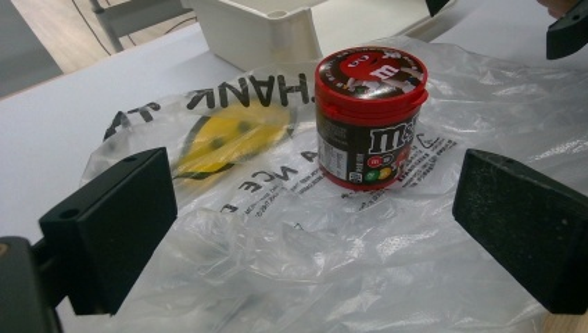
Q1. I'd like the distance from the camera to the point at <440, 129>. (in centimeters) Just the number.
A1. 23

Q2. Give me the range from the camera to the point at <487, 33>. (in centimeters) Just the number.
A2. 35

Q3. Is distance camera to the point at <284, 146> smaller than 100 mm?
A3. No.

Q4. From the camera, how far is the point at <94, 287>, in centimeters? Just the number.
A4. 6

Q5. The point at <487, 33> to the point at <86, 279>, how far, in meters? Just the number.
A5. 0.43

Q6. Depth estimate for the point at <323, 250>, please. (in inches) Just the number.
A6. 5

